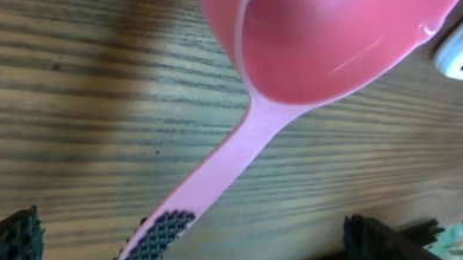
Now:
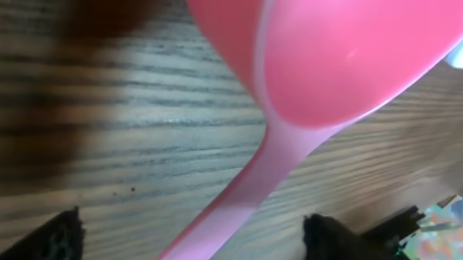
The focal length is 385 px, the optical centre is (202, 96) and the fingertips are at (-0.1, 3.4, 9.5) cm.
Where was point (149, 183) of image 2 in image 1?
[170, 149]
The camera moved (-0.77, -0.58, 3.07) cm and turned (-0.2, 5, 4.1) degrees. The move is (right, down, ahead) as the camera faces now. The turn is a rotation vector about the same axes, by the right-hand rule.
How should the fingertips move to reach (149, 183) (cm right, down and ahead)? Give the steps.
Match in image 1: (170, 149)
Lens distortion: small
Without the rotation = (170, 149) rotated by (0.2, -5, -4.1) degrees = (140, 152)
Parallax in y = 152 - 183 = -31 px
Pixels from centre = 152 - 96 = 56 px
Depth = (focal length * move down - pixels from centre * move ahead) / parallax = (385 * (-0.58) - 56 * 3.07) / (-31) = (-223.3 - 171.92) / (-31) = -395.22 / (-31) = 12.7 cm
Right of the camera = (x - centre x) * depth / focal length = (149 - 202) * 12.7 / 385 = -1.7 cm
Down from the camera = (y - centre y) * depth / focal length = (183 - 96) * 12.7 / 385 = 2.9 cm
Offset = (right, down, depth) - fingertips = (-1.7, 2.9, 12.7) - (-0.1, 3.4, 9.5) = (-1.6, -0.5, 3.2) cm
Between the fingers? no
